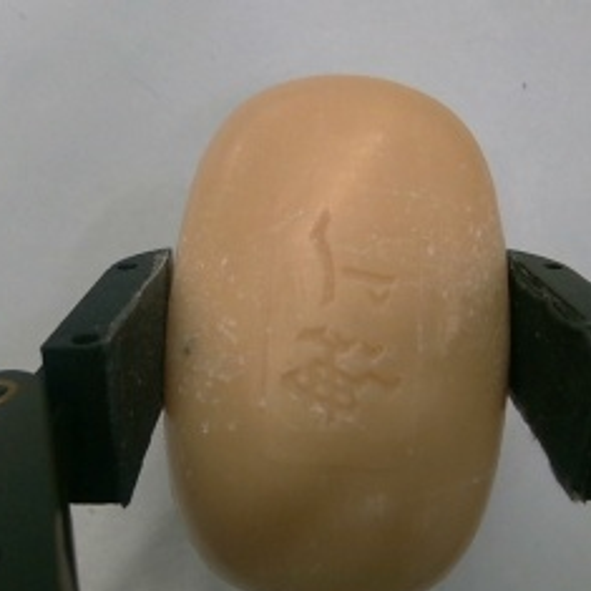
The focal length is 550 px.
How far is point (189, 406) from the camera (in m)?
0.086
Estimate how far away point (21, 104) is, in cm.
15.0
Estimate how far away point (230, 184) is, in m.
0.092
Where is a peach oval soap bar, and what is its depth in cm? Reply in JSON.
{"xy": [338, 330], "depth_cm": 8.0}
